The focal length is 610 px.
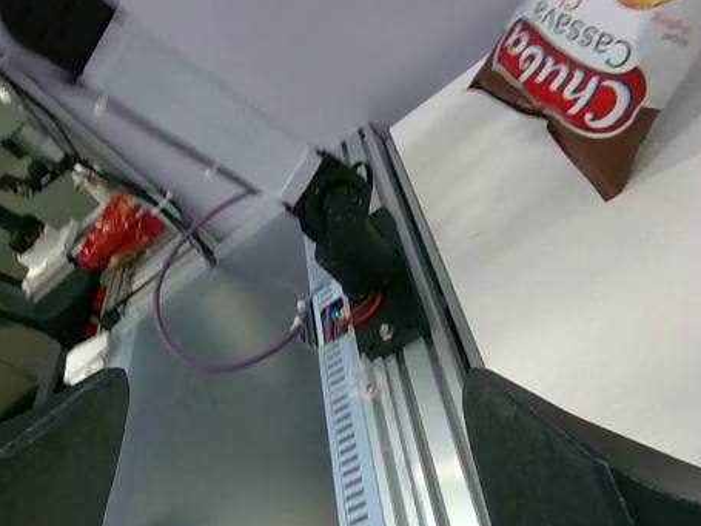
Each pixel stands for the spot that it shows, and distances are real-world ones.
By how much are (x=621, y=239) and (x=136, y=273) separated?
85.4 cm

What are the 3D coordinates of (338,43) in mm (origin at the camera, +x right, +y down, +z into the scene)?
(-17, -276, 781)

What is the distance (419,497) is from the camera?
0.435 m

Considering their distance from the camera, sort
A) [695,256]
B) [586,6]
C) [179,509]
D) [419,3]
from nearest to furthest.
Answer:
[695,256]
[586,6]
[179,509]
[419,3]

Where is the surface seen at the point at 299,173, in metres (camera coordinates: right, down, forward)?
(-0.043, -0.074, 0.509)

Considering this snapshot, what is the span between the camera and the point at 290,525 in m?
0.490

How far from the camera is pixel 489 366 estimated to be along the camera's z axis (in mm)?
474

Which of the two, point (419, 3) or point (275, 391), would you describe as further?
point (419, 3)

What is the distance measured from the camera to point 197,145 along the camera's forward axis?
18.24 inches

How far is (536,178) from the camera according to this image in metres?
0.575

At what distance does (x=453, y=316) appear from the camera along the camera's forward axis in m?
0.529

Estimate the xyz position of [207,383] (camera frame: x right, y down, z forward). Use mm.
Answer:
(-171, 143, 702)

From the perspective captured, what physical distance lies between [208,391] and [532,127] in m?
0.453

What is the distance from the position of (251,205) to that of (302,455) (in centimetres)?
46.4

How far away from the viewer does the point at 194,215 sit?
0.902 metres

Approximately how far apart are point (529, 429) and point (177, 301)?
83.7 centimetres

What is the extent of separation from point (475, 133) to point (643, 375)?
359mm

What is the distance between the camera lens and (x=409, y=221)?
65.4cm

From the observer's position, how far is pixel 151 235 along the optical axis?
109.9cm

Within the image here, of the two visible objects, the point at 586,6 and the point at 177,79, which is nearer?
the point at 177,79

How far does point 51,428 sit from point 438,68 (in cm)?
79.2

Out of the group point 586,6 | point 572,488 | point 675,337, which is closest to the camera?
point 572,488
